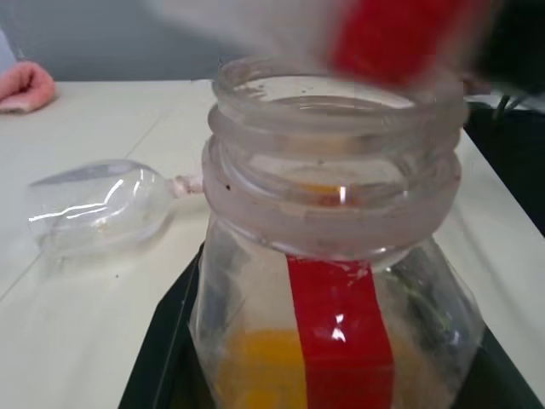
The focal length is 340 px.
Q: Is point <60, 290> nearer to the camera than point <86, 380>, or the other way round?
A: Point <86, 380>.
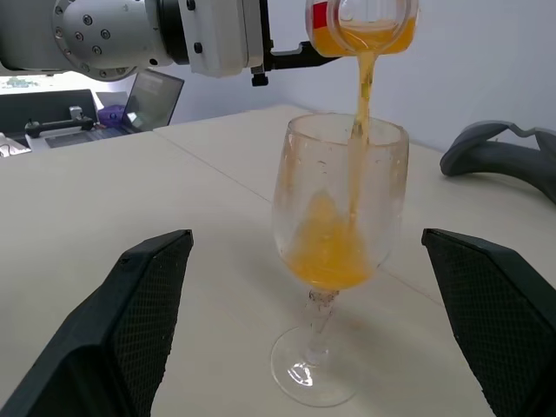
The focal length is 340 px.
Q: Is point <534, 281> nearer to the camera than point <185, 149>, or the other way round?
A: Point <534, 281>.
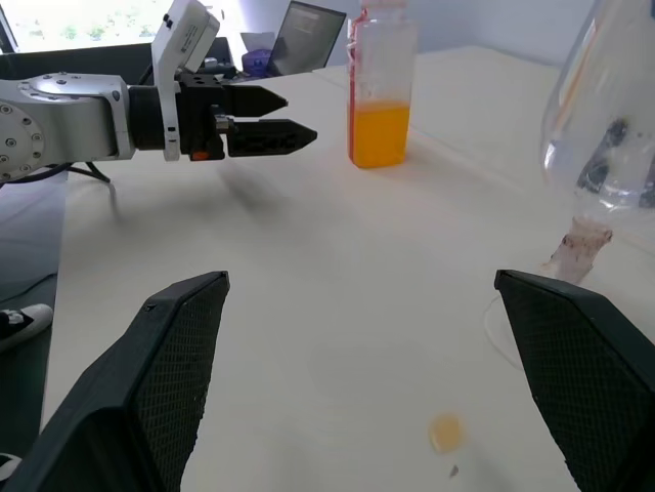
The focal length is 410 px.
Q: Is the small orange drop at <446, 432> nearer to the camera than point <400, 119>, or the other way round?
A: The small orange drop at <446, 432>.
